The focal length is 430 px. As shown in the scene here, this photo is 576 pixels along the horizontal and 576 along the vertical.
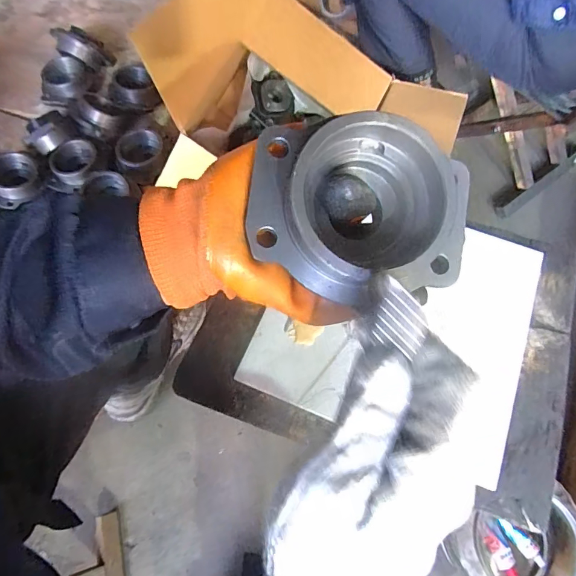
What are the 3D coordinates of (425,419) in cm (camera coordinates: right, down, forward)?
(5.2, 4.9, 16.0)

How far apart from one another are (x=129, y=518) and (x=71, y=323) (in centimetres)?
59.6

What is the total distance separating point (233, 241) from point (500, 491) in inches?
16.47

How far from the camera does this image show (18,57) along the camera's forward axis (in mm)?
1003

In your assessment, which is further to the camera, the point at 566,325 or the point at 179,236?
the point at 566,325

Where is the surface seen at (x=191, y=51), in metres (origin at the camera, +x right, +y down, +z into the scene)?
(-0.134, -0.330, 0.593)

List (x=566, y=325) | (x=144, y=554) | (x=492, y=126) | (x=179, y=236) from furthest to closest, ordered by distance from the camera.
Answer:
1. (x=492, y=126)
2. (x=144, y=554)
3. (x=566, y=325)
4. (x=179, y=236)

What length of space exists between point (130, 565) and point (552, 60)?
102.7cm

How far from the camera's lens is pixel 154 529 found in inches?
26.68

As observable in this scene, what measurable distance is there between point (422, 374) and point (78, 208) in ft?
0.695

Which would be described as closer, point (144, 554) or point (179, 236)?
point (179, 236)

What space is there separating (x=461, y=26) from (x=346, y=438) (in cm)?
79.2

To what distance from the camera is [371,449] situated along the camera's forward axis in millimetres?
161

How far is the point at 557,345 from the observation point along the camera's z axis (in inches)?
20.40

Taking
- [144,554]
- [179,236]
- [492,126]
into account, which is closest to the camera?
[179,236]

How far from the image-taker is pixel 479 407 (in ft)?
1.641

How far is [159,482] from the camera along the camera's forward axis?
72.9 cm

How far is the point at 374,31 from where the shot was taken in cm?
85.5

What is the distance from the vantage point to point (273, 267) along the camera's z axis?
0.757 feet

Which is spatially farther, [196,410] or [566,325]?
[196,410]

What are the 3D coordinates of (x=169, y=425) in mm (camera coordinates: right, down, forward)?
(-209, 244, 752)

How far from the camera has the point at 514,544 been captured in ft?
2.072

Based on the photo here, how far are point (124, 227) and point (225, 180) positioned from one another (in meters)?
0.064
